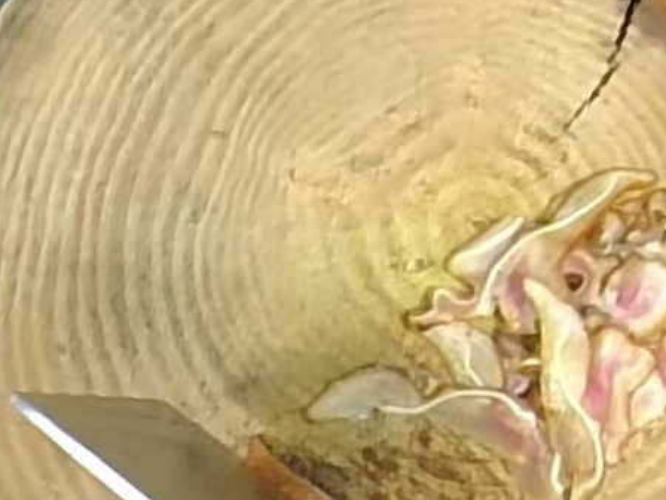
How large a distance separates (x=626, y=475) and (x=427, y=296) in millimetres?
102

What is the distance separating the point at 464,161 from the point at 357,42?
0.204ft

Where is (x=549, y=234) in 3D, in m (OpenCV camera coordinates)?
(0.081, -0.006, 0.357)

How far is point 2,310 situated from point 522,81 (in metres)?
0.22

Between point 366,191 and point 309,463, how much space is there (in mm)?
106

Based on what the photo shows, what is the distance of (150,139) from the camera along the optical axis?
378mm

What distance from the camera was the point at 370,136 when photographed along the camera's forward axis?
0.38m

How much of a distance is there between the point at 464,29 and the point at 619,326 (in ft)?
0.44

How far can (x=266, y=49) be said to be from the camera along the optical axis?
38.5 cm

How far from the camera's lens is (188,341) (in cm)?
36.5

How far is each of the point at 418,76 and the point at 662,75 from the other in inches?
3.81

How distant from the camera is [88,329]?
1.198 ft

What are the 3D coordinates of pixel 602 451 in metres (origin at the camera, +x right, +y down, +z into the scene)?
(0.098, 0.073, 0.338)

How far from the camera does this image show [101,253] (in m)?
0.37

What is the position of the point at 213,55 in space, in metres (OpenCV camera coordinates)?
(-0.045, -0.073, 0.384)

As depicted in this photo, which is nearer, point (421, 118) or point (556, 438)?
point (556, 438)

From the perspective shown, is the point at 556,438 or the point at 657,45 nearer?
the point at 556,438

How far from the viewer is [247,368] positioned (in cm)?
36.3

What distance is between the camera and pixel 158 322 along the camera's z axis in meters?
0.37

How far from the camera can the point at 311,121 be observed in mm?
380

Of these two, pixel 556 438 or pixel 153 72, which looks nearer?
pixel 556 438
